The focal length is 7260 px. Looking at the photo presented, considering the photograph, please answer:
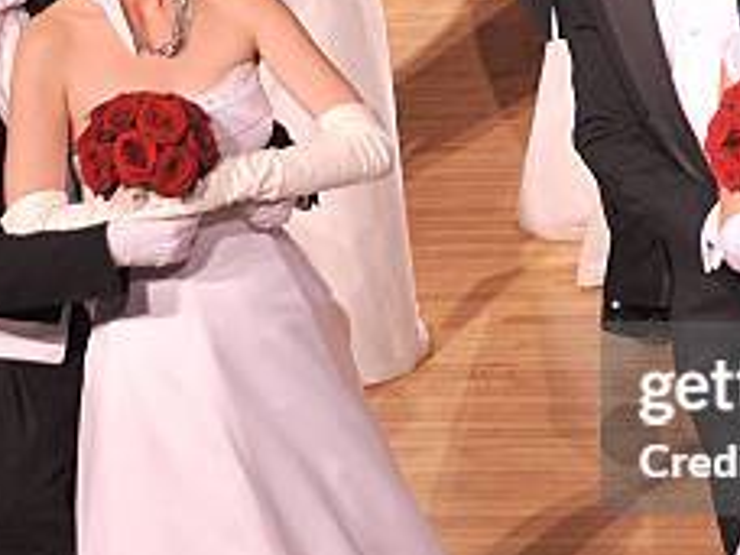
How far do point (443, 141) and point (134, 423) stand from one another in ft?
21.3

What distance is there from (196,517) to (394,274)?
4.19 metres

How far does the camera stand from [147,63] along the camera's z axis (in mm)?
10062

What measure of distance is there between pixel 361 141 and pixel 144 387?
47 cm

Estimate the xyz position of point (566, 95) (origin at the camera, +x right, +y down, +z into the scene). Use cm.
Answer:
(41, -37, 1498)

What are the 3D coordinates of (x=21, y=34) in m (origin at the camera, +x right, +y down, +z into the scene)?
(-0.49, -0.34, 10.21)

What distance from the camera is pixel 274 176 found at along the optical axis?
32.5ft

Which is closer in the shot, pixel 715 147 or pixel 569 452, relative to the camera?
pixel 715 147

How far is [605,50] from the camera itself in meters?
10.8

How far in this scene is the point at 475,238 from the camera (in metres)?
15.4

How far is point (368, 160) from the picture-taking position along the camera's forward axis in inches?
396

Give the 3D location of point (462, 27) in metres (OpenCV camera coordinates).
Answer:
(0.22, -0.61, 17.60)

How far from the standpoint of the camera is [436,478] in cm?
1331

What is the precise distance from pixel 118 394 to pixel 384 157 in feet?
1.74

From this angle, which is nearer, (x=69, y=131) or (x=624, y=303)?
(x=69, y=131)

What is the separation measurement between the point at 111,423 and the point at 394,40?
766cm

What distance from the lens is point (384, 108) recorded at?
558 inches

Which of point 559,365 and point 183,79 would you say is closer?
point 183,79

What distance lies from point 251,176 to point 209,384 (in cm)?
29

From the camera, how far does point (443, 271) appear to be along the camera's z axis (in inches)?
594

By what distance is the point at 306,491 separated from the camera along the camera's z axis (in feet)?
33.1
